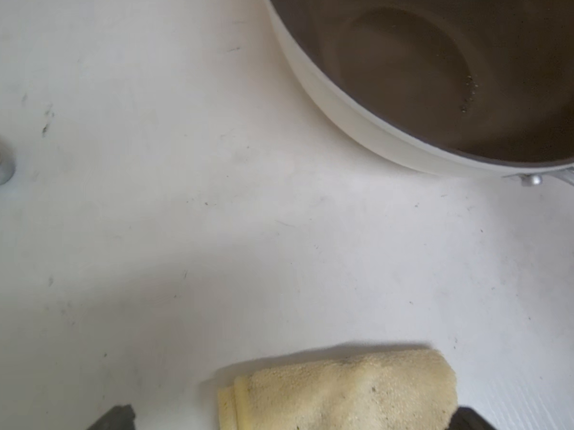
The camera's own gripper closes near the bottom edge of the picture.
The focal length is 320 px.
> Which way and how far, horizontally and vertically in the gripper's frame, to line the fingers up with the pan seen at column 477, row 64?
You'd move 0.185 m right and 0.091 m up.
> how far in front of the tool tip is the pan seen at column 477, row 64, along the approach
Around 0.297 m to go.
